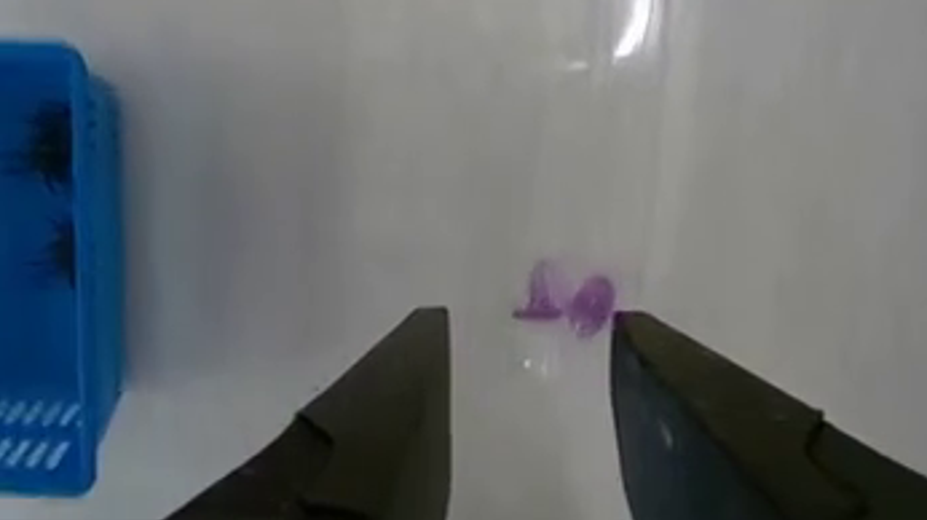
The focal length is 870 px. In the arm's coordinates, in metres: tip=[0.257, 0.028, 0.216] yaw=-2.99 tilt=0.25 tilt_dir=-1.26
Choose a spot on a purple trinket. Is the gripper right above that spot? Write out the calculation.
Purple trinket: at (566, 301)
Spot straight below the gripper: (508, 187)
Gap right in the picture ≈ 0.023 m
Gap up in the picture ≈ -0.044 m
Picture right, in the arm's axes = (cos(yaw), sin(yaw)) = (cos(-2.99), sin(-2.99)) = (-0.989, -0.151)
Picture up, in the arm's axes = (-sin(yaw), cos(yaw)) = (0.151, -0.989)
Move = gap right * picture right + gap up * picture up = 0.023 * (-0.989, -0.151) + (-0.044) * (0.151, -0.989) = (-0.029, 0.040) m
Goal = tip + move = (0.257, 0.028) + (-0.029, 0.040) = (0.228, 0.068) m
Distance to move = sqrt((-0.029)^2 + 0.040^2) = 0.049 m
Lined up (within 0.02 m)? 0.049 >= 0.02, so no
